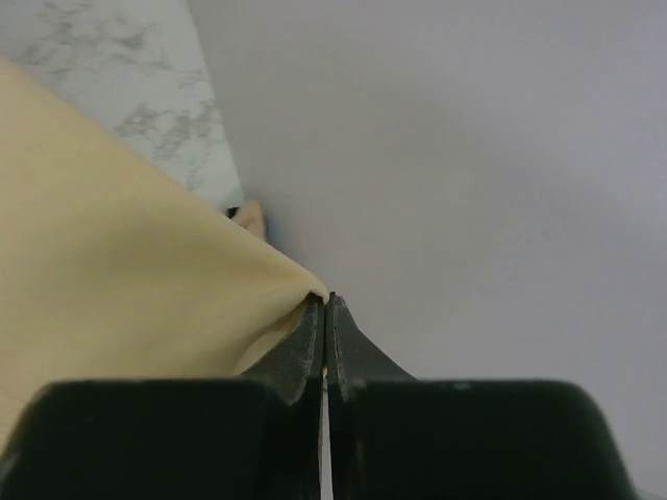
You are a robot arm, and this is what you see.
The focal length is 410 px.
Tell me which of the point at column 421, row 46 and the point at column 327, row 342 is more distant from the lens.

the point at column 421, row 46

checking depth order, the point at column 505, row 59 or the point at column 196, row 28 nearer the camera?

the point at column 505, row 59

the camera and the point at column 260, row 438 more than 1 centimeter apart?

yes

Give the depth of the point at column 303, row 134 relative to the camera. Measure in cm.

46.0 centimeters

